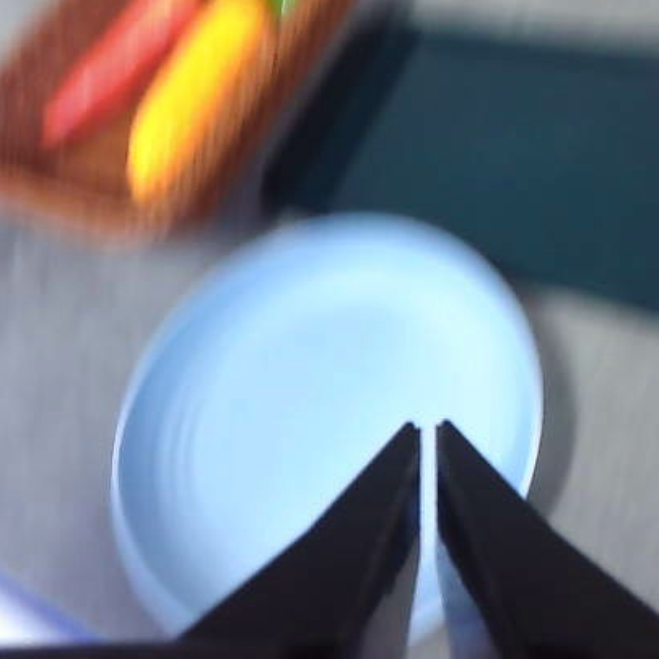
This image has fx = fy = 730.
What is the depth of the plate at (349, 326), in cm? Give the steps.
Actual size: about 20.5 cm
Edges: (113, 477), (521, 314)
Size in the image = sqrt((521 - 113)^2 + (477 - 314)^2) = 439 px
Depth = focal length * actual size / size in the image = 730 * 20.5 / 439 = 34.1 cm
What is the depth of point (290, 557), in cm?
7.9
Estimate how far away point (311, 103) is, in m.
0.45
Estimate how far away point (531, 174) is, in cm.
38.2
